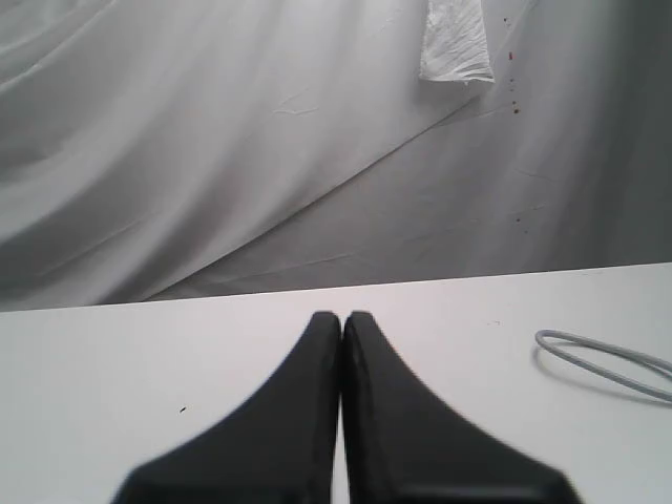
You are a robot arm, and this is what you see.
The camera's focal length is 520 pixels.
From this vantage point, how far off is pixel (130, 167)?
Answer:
about 124.9 cm
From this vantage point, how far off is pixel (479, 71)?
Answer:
about 105.5 cm
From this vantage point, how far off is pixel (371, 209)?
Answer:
about 122.9 cm
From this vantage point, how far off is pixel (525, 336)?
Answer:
about 54.1 cm
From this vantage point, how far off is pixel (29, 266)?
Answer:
about 136.3 cm
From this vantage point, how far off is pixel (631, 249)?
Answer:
about 116.2 cm
